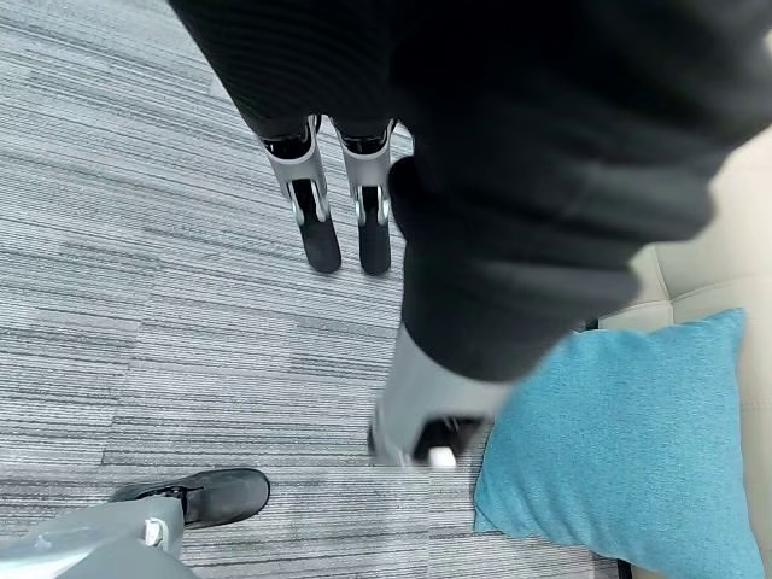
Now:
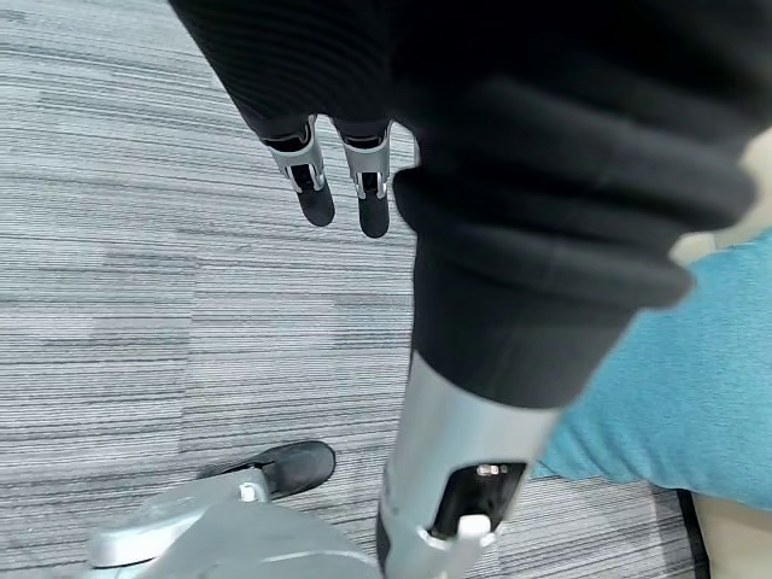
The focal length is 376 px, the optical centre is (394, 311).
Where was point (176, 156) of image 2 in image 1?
[159, 155]
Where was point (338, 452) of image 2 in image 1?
[274, 484]
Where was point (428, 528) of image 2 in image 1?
moved
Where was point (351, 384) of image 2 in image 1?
[302, 411]
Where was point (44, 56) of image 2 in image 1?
[43, 36]
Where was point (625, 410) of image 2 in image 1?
[572, 472]
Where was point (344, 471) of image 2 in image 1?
[278, 505]
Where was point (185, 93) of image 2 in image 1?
[181, 96]
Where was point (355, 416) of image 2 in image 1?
[300, 447]
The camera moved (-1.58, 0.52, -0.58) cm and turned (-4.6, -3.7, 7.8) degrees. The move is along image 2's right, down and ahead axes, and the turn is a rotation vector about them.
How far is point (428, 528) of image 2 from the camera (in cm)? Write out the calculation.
Same point in image 1: it moved, so can't triangulate
Depth by eye: about 7.7 cm
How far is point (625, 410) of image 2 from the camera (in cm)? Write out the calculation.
Same point in image 1: (572, 472)
Lens distortion: small
Corrected for the turn = (572, 472) rotated by (4.6, 3.7, -7.8) degrees = (616, 415)
Disparity in x = 616 - 625 = -9 px, too small to triangulate
Depth by eye: about 49.0 cm
